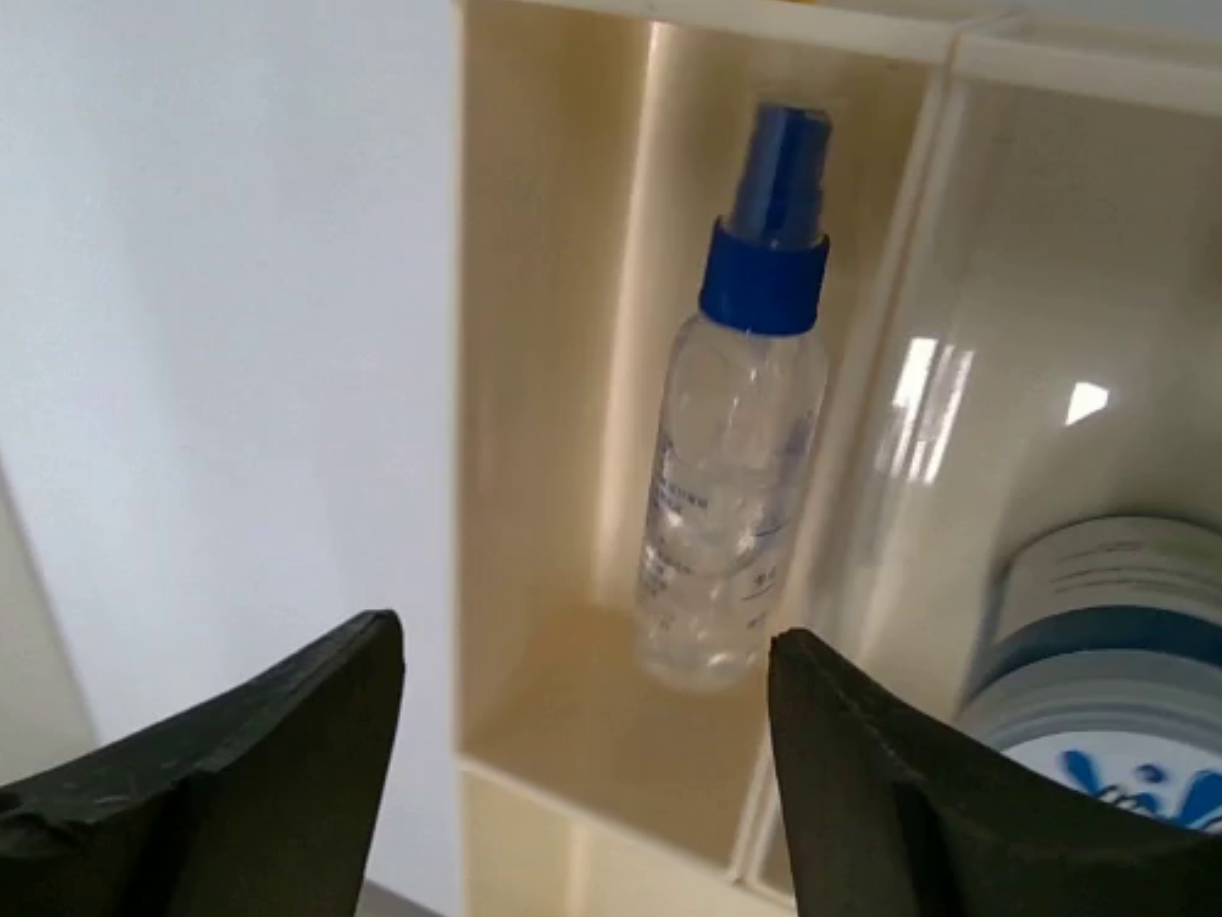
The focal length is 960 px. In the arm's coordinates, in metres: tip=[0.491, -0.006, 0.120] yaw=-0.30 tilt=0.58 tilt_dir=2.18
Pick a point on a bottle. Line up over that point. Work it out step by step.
Bottle: pixel (747, 369)
Going straight down, the gripper lands at: (792, 414)
Error right in the image: about 0.004 m
Error up in the image: about 0.027 m
Image right, in the arm's axes = (cos(yaw), sin(yaw)) = (cos(-0.30), sin(-0.30)) = (0.955, -0.296)
Image up, in the arm's axes = (-sin(yaw), cos(yaw)) = (0.296, 0.955)
Move = error right * image right + error up * image up = 0.004 * (0.955, -0.296) + 0.027 * (0.296, 0.955) = (0.012, 0.025) m
New position = tip + move = (0.491, -0.006) + (0.012, 0.025) = (0.503, 0.019) m
Distance to move = sqrt(0.012^2 + 0.025^2) = 0.028 m
Lined up already (within 0.02 m)? 0.028 >= 0.02, so no
